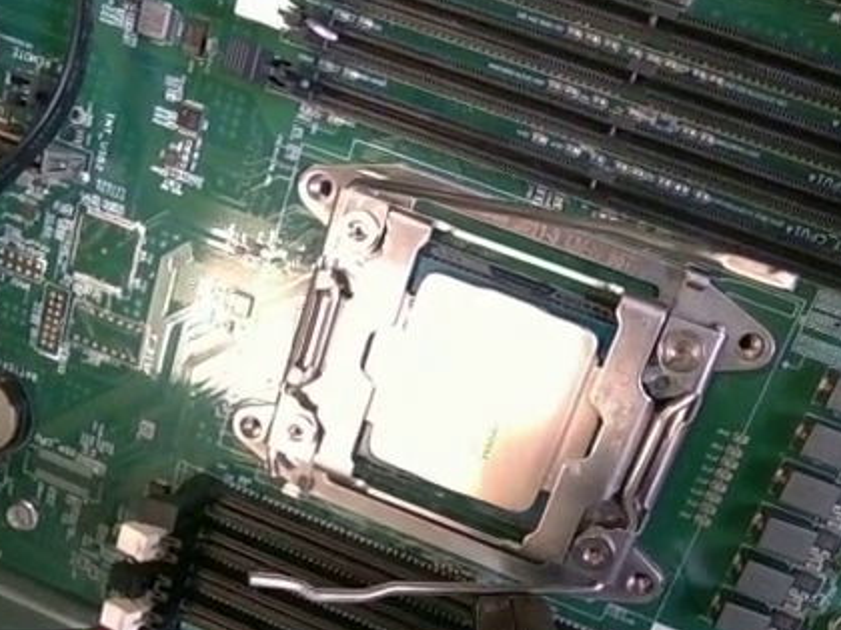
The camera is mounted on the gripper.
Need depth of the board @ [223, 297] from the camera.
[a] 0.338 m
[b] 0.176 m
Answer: b
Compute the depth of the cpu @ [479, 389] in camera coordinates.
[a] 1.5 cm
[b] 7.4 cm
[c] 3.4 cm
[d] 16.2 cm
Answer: d
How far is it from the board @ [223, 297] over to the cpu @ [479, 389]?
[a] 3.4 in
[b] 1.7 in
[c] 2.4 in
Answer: c
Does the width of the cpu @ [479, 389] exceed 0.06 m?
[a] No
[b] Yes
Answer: a
